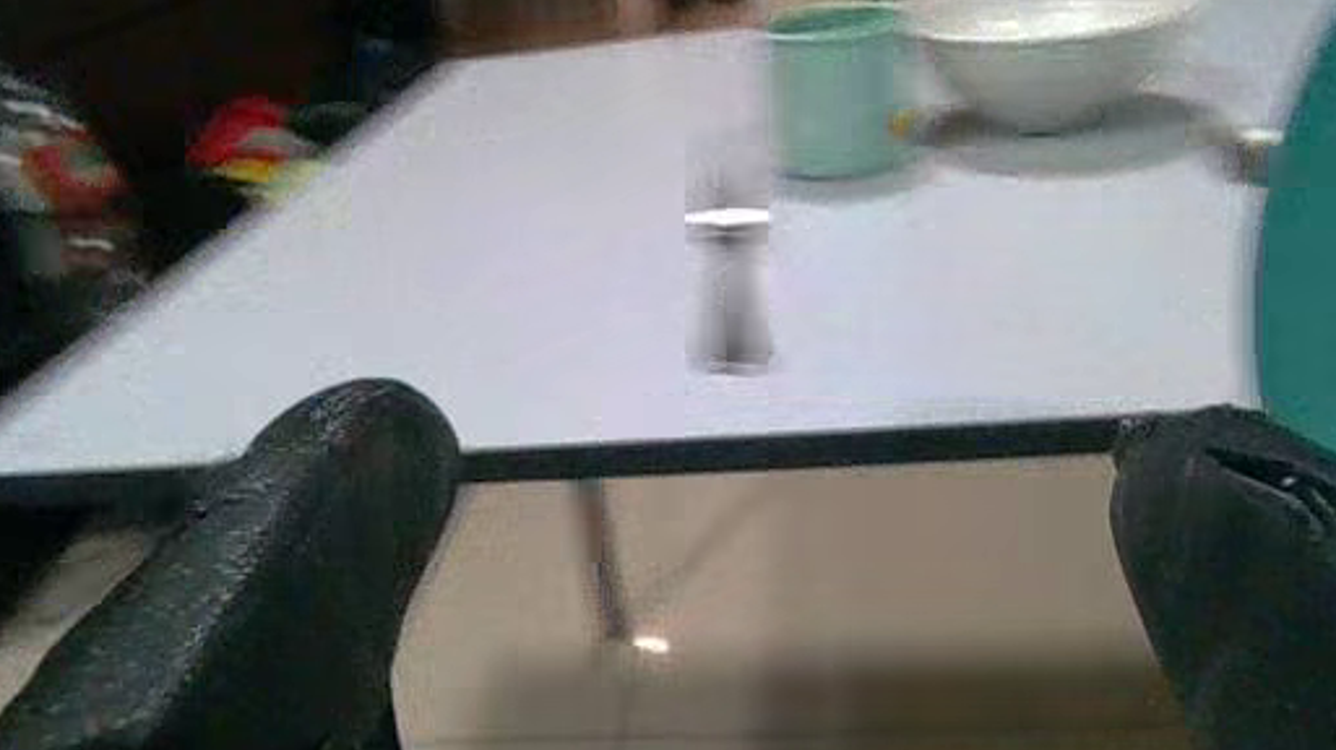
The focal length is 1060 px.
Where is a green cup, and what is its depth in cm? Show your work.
Position in the image: (837, 53)
Endpoints: (774, 96), (904, 85)
Span in pixels = √((904 − 774)² + (96 − 85)²) = 130 px
Real span ≈ 6.6 cm
Distance = focal length × real span ÷ span in pixels = 1060 × 6.6 ÷ 130 = 53.8 cm
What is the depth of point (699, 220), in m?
0.508
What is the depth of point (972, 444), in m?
0.328
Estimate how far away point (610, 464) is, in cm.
34.5
